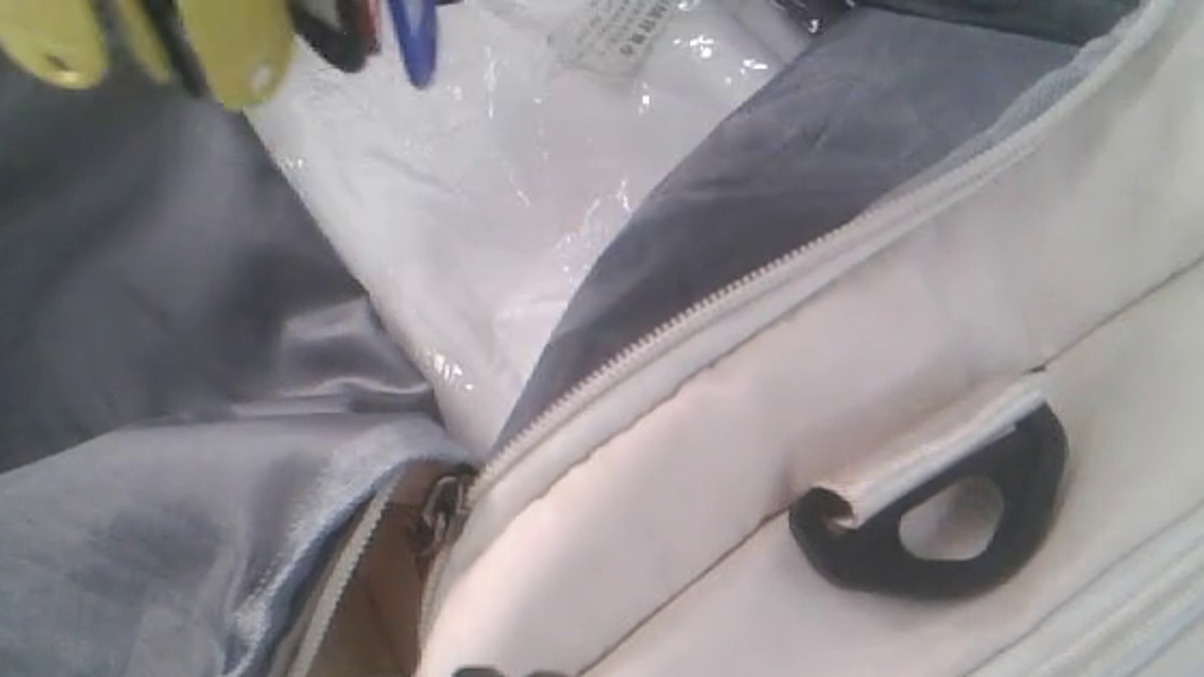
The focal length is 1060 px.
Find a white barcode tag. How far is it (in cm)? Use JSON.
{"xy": [609, 37], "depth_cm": 33.0}
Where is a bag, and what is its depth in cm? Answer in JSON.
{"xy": [820, 338], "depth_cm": 17.9}
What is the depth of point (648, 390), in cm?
17.2
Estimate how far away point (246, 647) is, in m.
0.18
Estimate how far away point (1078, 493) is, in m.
0.17
